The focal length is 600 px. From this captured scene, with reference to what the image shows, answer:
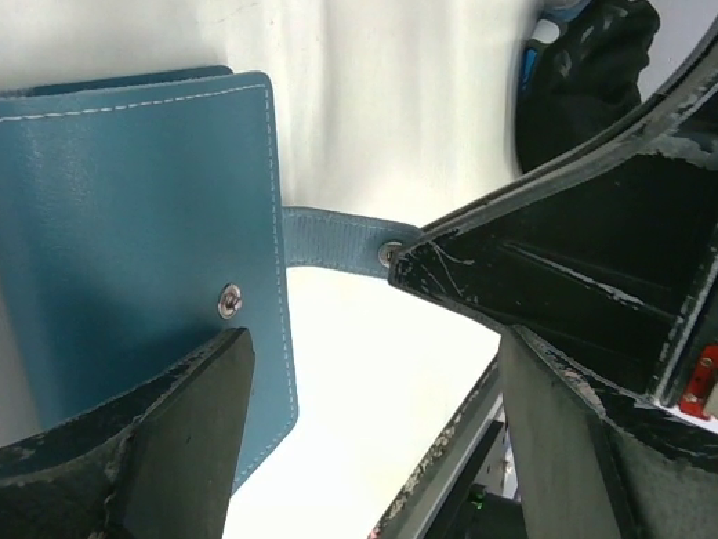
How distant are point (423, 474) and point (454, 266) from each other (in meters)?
0.223

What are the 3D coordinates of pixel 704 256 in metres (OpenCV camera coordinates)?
(0.076, -0.003, 0.128)

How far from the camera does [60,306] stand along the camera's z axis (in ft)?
0.363

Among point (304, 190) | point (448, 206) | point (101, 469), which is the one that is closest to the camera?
point (101, 469)

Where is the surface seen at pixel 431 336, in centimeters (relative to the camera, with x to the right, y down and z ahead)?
(4.0, 3.7, 33.1)

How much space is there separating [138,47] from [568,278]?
117 millimetres

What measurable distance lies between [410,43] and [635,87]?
26.4 centimetres

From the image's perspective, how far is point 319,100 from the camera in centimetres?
20.5

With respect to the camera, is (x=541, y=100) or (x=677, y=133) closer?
(x=677, y=133)

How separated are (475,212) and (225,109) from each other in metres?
0.068

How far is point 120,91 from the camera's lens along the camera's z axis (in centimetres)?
11.3

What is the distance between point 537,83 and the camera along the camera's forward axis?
412mm

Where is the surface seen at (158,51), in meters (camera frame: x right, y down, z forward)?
(-0.047, -0.051, 0.142)

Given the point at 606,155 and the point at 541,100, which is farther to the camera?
the point at 541,100

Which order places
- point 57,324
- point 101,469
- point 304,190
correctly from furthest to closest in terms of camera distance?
point 304,190 > point 57,324 > point 101,469

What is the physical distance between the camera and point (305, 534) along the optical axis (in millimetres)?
231

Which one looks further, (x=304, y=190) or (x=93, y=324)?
(x=304, y=190)

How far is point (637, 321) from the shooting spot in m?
0.143

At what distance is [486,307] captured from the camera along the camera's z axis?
16.1 cm

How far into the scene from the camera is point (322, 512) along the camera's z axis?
0.790 ft

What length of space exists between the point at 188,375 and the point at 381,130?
16.4 centimetres

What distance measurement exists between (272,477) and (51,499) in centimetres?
15.4

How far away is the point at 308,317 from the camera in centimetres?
21.4
